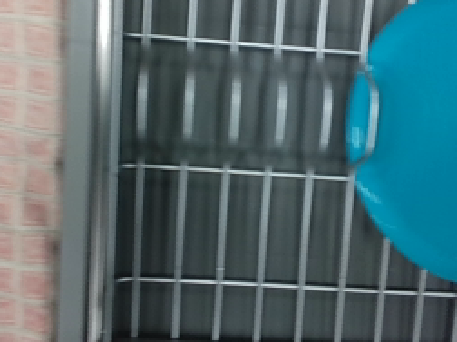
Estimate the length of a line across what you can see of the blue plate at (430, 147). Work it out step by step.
Physical size ≈ 16.7 cm
Opposite edges: (415, 2), (415, 263)
Size in pixels = 263 − 2 = 261 px
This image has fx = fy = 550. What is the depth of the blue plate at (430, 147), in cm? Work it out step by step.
Depth = focal length × physical size / size in pixels = 550 × 16.7 / 261 = 35.2 cm
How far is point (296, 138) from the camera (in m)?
0.416
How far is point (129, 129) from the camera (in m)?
0.406
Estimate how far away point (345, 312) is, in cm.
42.7
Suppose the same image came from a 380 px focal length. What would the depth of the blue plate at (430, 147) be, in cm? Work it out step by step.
Depth = focal length × physical size / size in pixels = 380 × 16.7 / 261 = 24.3 cm
